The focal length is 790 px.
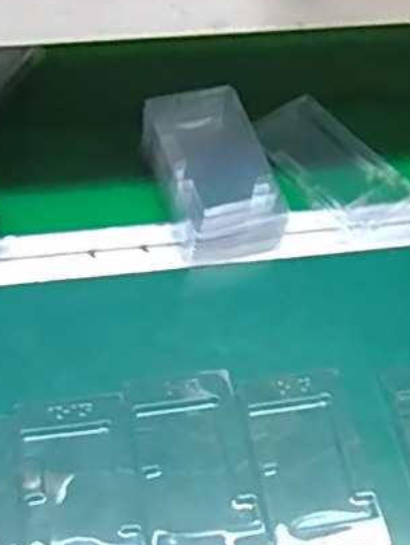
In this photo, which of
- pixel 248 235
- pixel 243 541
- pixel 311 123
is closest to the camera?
pixel 243 541

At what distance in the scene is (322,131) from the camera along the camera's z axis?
2.255ft

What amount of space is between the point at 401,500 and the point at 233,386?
0.131 metres

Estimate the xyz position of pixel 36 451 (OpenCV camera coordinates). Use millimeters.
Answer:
(-108, 115, 497)

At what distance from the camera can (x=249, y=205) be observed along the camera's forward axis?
59.0 cm

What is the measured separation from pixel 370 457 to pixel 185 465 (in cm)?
12.3

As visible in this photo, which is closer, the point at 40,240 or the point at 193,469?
the point at 193,469

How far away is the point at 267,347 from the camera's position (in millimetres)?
555

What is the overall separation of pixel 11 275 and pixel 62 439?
0.473ft

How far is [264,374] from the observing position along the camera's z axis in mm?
542

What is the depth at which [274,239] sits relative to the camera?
60.1 cm

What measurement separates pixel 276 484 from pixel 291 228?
0.210 metres

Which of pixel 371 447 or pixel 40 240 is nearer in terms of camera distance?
pixel 371 447

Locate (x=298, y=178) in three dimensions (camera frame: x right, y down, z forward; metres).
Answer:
(0.073, -0.073, 0.639)

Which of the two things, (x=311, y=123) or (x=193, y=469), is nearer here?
(x=193, y=469)

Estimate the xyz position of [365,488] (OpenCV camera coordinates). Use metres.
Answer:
(0.104, 0.139, 0.505)

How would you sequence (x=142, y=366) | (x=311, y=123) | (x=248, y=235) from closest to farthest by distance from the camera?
(x=142, y=366) < (x=248, y=235) < (x=311, y=123)

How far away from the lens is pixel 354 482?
506 millimetres

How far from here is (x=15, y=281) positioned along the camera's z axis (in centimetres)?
58.6

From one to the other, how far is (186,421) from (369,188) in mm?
255

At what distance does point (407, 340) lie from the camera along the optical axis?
571 millimetres

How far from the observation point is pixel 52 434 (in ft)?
1.649

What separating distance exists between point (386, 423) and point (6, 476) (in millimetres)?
254
